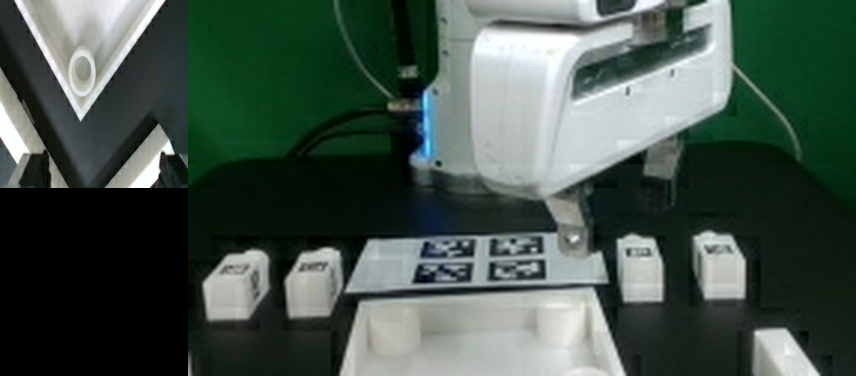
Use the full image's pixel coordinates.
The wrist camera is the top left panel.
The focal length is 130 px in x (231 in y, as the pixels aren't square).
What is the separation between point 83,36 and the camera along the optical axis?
0.179 meters

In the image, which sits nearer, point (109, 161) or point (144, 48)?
point (144, 48)

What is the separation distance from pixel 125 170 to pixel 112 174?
0.078ft

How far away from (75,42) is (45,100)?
2.51 inches

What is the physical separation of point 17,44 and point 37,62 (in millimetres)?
28

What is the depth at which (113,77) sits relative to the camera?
0.622 feet

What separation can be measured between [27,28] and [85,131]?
0.112 metres

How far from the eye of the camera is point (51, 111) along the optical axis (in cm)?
19.4

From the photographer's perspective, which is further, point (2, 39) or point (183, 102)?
point (183, 102)

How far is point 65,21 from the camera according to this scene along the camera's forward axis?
175 mm

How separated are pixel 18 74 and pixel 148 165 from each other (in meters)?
0.193

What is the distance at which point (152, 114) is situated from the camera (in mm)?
201

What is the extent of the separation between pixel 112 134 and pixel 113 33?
3.34 inches

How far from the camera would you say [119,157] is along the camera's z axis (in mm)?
211

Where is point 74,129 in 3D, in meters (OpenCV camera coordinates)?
(-0.032, 0.032, 0.200)

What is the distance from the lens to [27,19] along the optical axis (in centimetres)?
14.5

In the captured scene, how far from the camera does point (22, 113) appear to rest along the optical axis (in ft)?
0.605

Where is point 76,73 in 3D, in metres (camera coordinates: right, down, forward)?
(-0.026, -0.015, 0.186)

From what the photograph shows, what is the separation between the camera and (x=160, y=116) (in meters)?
0.202

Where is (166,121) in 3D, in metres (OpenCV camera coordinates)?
(0.109, 0.025, 0.204)
